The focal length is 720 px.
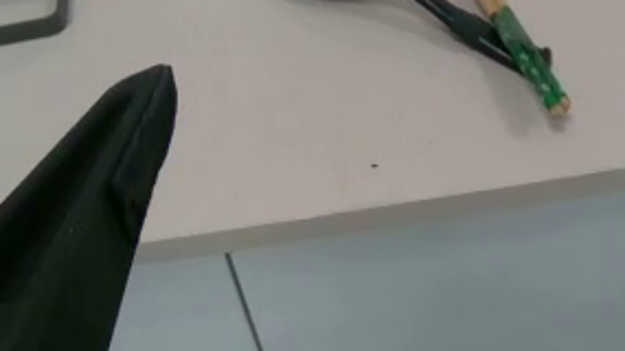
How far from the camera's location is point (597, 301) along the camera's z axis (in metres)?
0.431

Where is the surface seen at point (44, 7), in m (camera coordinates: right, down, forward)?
(-0.145, -0.092, 0.406)

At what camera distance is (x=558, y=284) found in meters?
0.400

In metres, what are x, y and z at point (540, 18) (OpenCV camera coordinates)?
(0.122, -0.084, 0.368)

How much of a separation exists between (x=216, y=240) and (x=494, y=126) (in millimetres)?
134

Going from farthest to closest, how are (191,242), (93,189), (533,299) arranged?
(533,299)
(191,242)
(93,189)

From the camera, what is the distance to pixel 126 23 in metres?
0.392

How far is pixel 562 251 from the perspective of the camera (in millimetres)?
368

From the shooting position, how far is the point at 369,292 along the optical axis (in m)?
0.376

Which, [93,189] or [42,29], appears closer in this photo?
[93,189]

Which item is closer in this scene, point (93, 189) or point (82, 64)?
point (93, 189)

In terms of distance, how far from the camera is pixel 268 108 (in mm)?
343

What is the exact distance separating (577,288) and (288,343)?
171mm

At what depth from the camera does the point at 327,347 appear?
1.395 ft

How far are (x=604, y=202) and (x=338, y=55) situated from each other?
0.493ft

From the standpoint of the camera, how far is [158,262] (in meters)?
0.309

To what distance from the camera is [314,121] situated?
33.6 centimetres

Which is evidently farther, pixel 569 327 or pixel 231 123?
pixel 569 327

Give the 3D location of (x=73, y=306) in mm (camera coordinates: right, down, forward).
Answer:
(-28, 15, 90)

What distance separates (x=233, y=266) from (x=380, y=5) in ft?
0.522

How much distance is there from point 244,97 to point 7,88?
0.118 m

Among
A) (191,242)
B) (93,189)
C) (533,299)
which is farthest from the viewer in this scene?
(533,299)

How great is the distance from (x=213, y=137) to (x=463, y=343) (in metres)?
0.222
